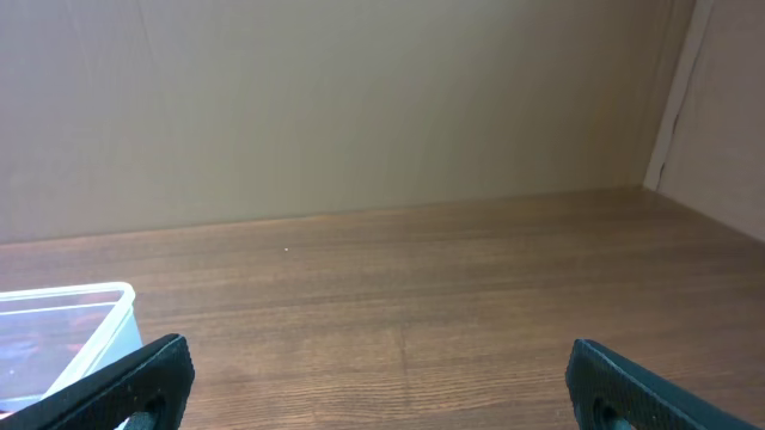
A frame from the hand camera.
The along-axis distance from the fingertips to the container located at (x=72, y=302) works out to 0.165 meters.
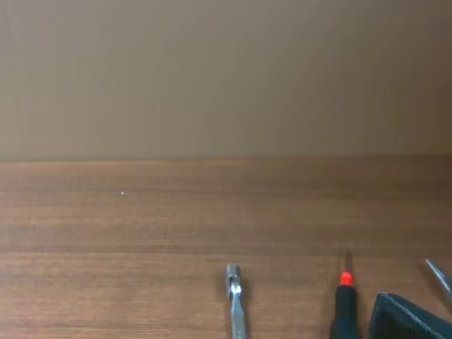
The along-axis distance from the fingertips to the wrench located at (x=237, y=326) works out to 0.171 meters.
